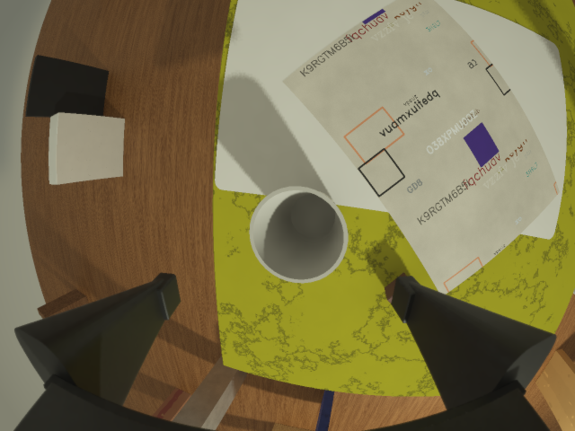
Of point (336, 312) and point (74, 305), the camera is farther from point (74, 305).
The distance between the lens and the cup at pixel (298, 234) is 25 cm.
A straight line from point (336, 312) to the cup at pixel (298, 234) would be 11 cm long.
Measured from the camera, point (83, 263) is 181 cm away.
